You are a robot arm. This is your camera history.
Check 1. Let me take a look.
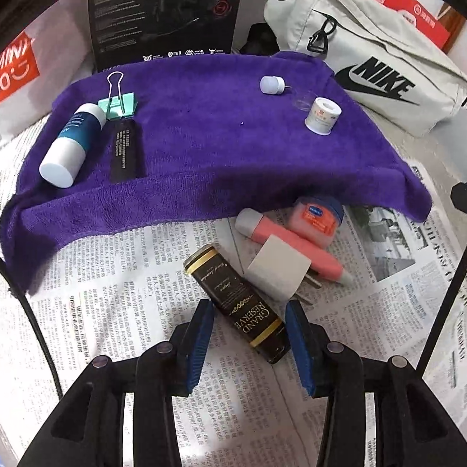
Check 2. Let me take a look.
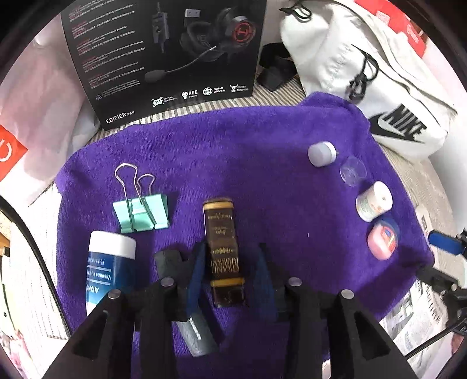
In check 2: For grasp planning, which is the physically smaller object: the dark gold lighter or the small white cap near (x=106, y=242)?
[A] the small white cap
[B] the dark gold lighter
[A]
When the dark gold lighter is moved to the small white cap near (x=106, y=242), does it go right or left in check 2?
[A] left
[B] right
[A]
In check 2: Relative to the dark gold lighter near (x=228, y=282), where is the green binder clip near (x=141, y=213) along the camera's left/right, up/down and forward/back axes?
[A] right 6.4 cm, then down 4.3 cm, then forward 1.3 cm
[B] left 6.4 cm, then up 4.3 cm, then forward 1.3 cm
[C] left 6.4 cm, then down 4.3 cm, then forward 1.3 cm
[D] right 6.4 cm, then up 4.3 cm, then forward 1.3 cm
[B]
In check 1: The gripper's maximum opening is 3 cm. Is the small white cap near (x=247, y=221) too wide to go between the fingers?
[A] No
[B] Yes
[A]
